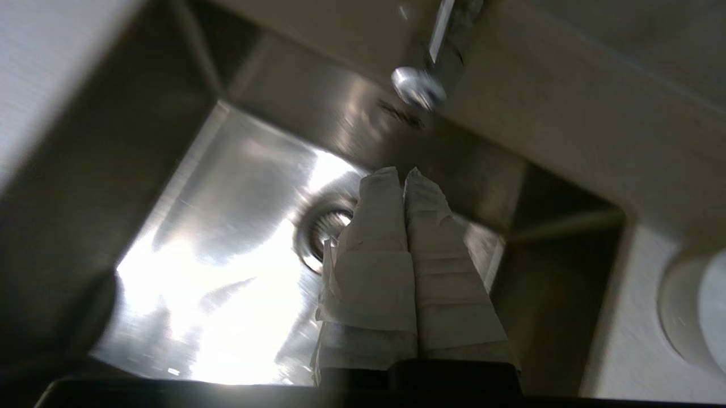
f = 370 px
Between the drain strainer located at <317, 238> and the spot at pixel <613, 220>, the distance is 369 mm.
In terms of distance to the camera, between the drain strainer located at <317, 238> and the spot at pixel <136, 161> the larger belongs to the drain strainer located at <317, 238>.
The estimated depth of the spot at pixel <193, 109> from the camera is 498 mm.
As far as I can tell, the spot at pixel <613, 220> is 398 mm from the camera.
The spot at pixel <458, 185> has a depth from the camera of 485 mm.
